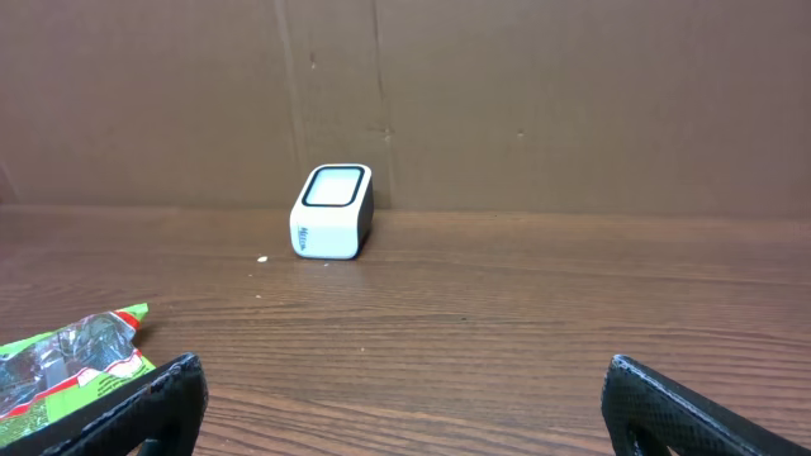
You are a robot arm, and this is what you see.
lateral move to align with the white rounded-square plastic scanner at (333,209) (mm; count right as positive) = -89
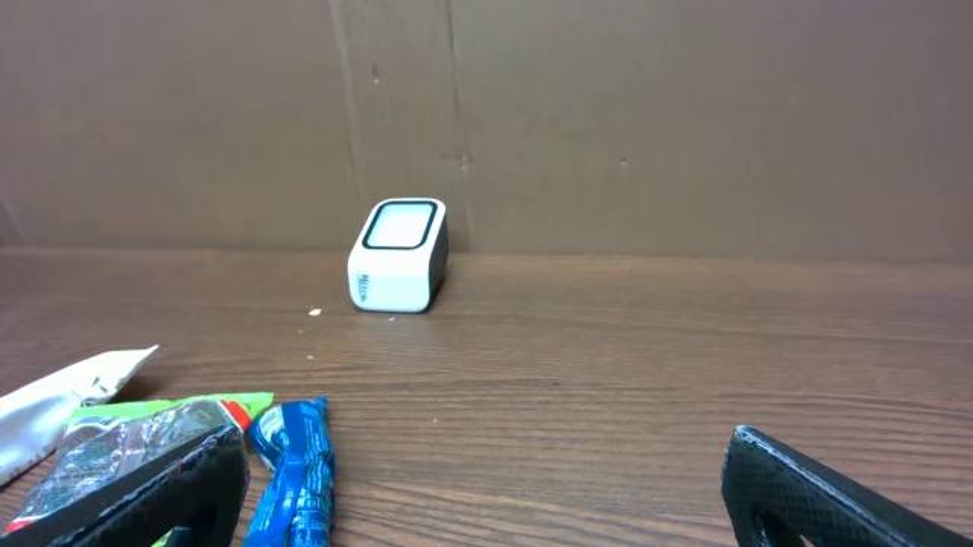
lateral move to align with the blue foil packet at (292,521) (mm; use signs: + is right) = -98
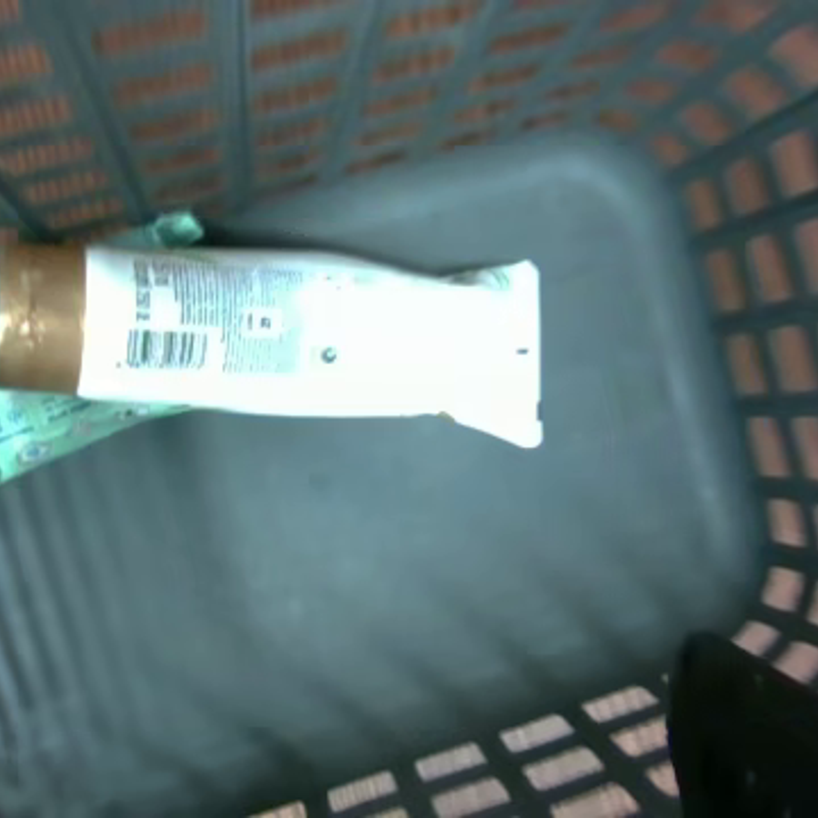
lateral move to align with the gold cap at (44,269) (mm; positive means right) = -80
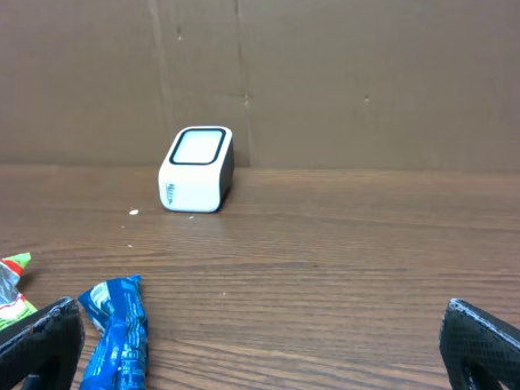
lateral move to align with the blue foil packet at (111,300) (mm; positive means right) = -126
